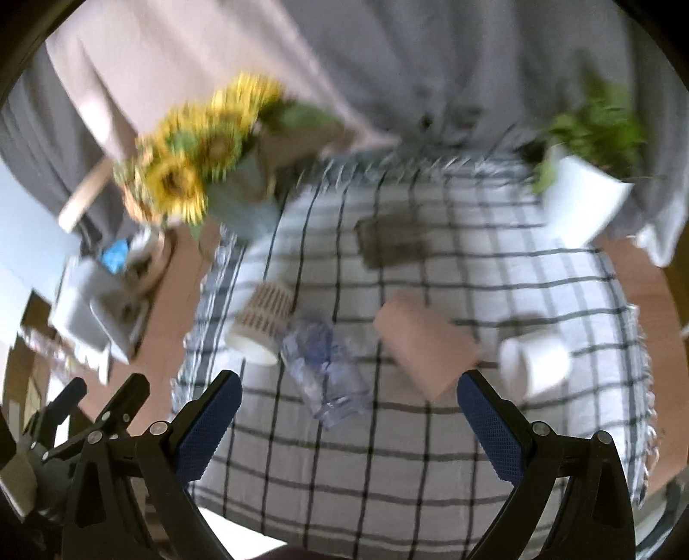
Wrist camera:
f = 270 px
1. Find the distance between the patterned paper cup located at 261,321 and the camera.
approximately 296 millimeters
2. Going by depth from the camera, is the checked cloth located at 388,465 the nearer one relative to the white cup located at 534,360? (Y/N)
N
3. Is the pink cup located at 429,349 out past 300 millimeters from the camera? (Y/N)
N
